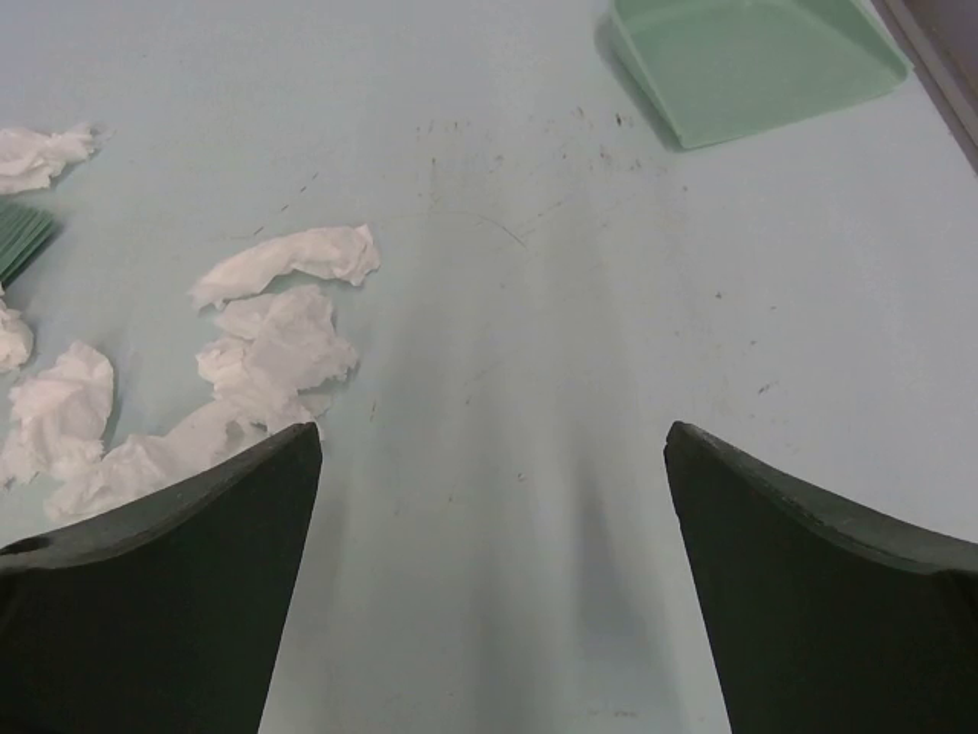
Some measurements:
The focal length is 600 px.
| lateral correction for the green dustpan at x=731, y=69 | right |
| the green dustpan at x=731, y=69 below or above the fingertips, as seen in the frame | above |
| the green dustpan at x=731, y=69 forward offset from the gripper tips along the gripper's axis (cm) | 27.7 |
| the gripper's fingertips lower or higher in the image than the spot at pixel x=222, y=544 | higher |
